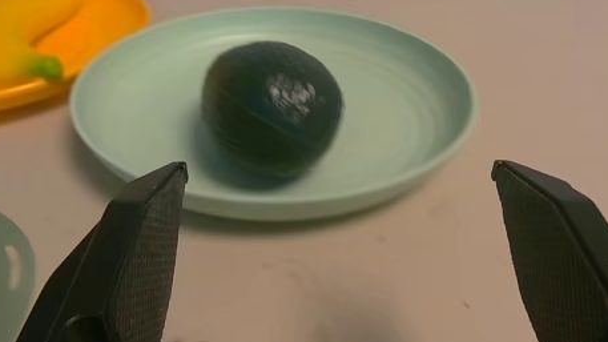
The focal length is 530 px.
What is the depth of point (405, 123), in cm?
24.5
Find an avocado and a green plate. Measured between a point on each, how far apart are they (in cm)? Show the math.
Avocado: pixel (270, 108), depth ≈ 18.9 cm
Green plate: pixel (413, 116), depth ≈ 24.8 cm
Offset in the image plane ≈ 6.4 cm
Depth offset = 24.8 − 18.9 = 5.9 cm
Straight-line distance = √(offset in the image plane² + depth offset²) = √(6.4² + 5.9²) = 8.7 cm
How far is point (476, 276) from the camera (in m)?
0.18
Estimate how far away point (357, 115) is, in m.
0.25
